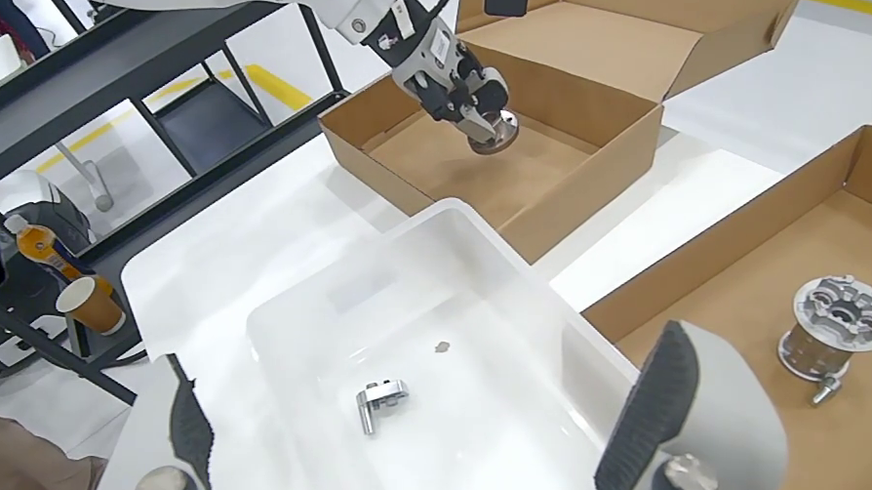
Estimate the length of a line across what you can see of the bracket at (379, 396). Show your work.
True size ~ 4.2 cm
Edges: (360, 419), (395, 379)
Size in pixels = sqrt((395 - 360)**2 + (419 - 379)**2) = 53 px
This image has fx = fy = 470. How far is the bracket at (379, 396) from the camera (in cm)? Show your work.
Distance from the camera = focal length * true size / size in pixels = 470 * 4.2 / 53 = 37.2 cm
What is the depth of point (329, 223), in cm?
53.2
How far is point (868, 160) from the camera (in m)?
0.37
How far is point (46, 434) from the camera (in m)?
1.43
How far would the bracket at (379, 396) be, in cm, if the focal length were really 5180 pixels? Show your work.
Distance from the camera = focal length * true size / size in pixels = 5180 * 4.2 / 53 = 410.5 cm
